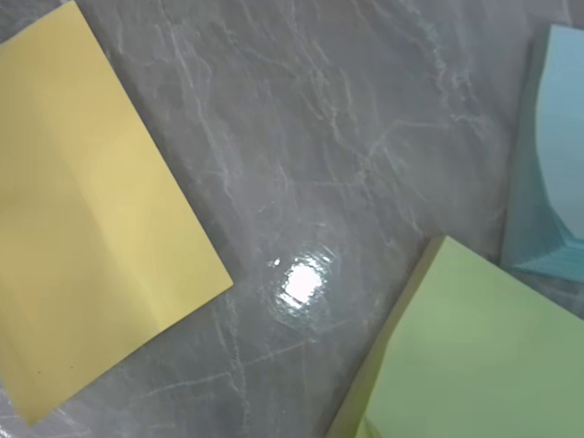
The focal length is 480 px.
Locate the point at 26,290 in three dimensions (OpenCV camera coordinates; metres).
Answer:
(-0.084, 0.021, 0.137)

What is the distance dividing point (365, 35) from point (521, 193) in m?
0.072

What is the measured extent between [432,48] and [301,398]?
0.122 metres

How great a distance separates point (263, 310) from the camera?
16.5cm

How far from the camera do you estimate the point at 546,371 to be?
0.574 feet

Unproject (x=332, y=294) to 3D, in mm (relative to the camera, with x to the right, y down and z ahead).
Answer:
(12, 25, 171)

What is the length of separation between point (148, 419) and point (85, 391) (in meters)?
0.023

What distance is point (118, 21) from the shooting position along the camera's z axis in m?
0.163

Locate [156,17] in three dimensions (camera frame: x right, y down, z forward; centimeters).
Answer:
(-4.8, -6.5, 16.7)

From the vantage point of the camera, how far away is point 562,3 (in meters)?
0.199

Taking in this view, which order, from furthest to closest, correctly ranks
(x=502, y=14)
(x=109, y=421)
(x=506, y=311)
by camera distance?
(x=502, y=14) → (x=506, y=311) → (x=109, y=421)

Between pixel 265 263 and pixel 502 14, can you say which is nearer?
pixel 265 263

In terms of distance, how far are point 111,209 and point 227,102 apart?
53mm

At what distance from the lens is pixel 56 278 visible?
14.1 cm

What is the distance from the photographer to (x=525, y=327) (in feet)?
0.573

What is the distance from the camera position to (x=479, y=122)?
18.9 cm

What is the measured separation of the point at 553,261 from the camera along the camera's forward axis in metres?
0.169

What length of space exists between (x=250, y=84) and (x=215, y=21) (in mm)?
24

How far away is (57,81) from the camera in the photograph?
0.152 metres

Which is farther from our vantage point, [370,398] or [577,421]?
[577,421]

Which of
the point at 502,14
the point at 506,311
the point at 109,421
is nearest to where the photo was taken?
the point at 109,421

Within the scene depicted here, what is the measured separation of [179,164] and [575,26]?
14.5 centimetres
